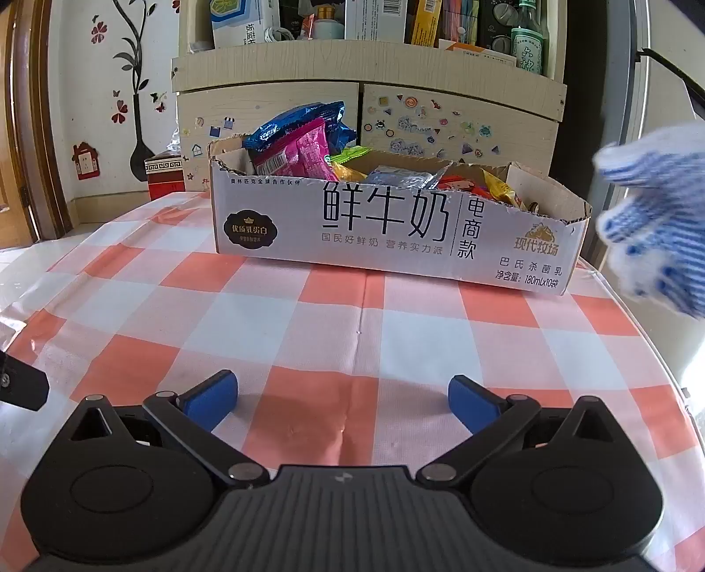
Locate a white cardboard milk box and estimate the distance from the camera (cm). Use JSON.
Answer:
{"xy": [397, 229], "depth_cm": 21.4}

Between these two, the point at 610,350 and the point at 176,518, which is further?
the point at 610,350

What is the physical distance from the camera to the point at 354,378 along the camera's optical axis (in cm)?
15.6

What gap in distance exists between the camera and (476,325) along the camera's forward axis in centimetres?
19.2

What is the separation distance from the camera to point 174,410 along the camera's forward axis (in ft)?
0.255

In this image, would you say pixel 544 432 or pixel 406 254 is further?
pixel 406 254

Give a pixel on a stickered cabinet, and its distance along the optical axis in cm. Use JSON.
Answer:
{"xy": [370, 106], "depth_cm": 34.9}

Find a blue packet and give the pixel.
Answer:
(300, 123)

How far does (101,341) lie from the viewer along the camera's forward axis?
0.163 metres

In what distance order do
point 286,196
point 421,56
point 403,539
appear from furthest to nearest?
point 421,56 → point 286,196 → point 403,539

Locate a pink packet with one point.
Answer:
(304, 159)

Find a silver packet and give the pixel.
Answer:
(401, 178)

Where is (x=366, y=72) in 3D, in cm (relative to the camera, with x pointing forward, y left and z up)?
(32.4, -2.8, 27.4)

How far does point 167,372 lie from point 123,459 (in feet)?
0.360

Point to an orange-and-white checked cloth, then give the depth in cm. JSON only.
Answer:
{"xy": [361, 317], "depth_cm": 19.5}

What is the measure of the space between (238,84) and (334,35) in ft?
0.465

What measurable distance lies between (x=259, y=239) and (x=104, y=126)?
1137 millimetres

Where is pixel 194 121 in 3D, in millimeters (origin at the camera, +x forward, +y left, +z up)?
(378, 211, 254)

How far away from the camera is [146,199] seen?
3.179 ft

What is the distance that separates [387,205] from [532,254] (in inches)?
4.36

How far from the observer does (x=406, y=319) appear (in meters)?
0.194

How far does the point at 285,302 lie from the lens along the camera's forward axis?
204 millimetres

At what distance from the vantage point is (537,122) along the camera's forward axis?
1.053ft
